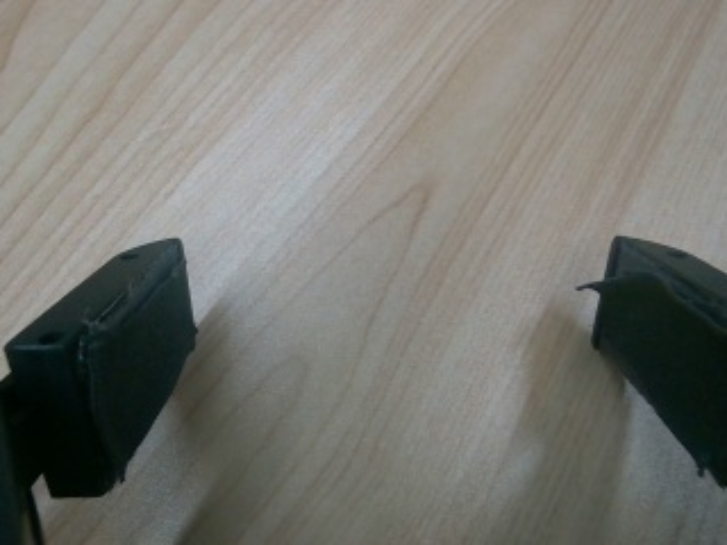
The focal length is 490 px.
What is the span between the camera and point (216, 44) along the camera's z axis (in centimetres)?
13.7

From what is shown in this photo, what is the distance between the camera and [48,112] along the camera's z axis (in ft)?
0.409

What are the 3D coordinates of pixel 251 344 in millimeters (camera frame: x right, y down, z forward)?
(-23, 14, 99)

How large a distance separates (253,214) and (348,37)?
0.206ft

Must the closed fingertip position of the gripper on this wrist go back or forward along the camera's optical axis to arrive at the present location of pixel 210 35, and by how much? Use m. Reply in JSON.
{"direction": "forward", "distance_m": 0.026}

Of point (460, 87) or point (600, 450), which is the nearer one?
point (600, 450)

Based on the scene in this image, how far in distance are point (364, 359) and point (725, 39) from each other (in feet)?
0.464

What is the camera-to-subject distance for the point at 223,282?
0.345 ft

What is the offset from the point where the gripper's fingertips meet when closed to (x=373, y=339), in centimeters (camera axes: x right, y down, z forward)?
(-0.6, 1.2, -1.2)

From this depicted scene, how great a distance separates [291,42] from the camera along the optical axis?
137 mm

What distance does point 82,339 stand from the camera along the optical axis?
6.1cm

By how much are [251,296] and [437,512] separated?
0.180ft

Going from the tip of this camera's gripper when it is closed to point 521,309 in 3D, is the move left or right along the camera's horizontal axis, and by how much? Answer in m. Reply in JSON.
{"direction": "right", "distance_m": 0.025}

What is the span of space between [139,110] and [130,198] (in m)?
0.027

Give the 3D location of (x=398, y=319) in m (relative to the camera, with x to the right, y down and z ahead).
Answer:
(0.007, 0.010, 0.102)

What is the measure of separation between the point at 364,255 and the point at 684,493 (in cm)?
7.5

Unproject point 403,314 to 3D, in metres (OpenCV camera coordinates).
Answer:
(0.008, 0.009, 0.103)

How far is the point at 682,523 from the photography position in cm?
8.7

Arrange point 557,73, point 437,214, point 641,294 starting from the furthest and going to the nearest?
point 557,73, point 437,214, point 641,294

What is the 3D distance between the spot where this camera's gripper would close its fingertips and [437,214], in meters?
0.018

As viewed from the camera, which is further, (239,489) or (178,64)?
(178,64)

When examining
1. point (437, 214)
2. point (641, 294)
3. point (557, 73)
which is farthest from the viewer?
point (557, 73)

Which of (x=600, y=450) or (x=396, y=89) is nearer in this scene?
(x=600, y=450)

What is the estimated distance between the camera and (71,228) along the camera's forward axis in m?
0.110

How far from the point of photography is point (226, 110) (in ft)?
0.413

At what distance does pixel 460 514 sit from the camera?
8.6 cm

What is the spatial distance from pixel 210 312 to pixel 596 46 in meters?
0.128
